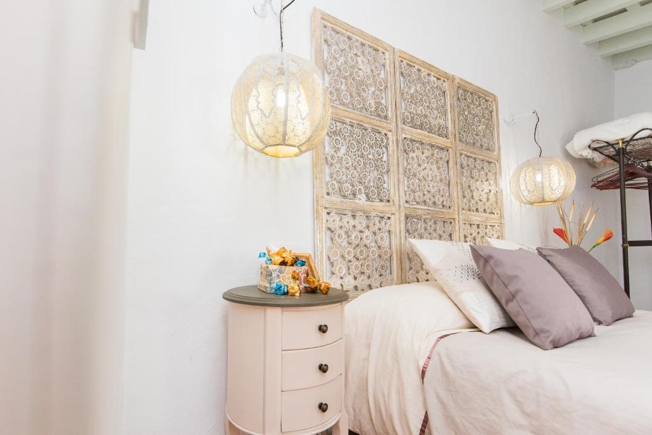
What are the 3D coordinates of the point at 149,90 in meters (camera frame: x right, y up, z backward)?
(-0.63, 0.45, -1.37)

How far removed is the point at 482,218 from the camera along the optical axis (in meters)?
2.63

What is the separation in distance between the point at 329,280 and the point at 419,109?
47.7 inches

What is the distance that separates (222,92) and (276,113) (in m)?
0.34

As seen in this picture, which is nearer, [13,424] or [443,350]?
[13,424]

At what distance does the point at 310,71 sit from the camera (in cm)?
145

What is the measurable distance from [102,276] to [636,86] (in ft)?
17.6

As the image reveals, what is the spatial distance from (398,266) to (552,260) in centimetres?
73

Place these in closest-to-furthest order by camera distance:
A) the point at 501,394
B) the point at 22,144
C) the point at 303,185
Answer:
the point at 22,144 → the point at 501,394 → the point at 303,185

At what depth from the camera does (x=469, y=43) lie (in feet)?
9.06

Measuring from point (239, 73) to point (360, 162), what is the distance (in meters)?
0.72

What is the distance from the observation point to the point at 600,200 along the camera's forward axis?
3947 millimetres

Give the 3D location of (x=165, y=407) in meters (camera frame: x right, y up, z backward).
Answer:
(-0.56, -0.66, -1.34)

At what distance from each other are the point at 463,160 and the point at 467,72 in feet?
2.16

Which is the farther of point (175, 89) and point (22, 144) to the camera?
point (175, 89)

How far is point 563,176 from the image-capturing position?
267 centimetres

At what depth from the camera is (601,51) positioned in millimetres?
4164

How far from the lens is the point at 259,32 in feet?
5.55

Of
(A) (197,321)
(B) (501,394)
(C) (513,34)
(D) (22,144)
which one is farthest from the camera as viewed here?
(C) (513,34)

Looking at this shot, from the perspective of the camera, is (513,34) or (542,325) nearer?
(542,325)

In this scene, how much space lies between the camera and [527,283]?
143cm

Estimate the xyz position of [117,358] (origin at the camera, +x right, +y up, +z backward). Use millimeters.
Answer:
(-598, -406, -1106)

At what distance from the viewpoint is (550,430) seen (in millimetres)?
1070
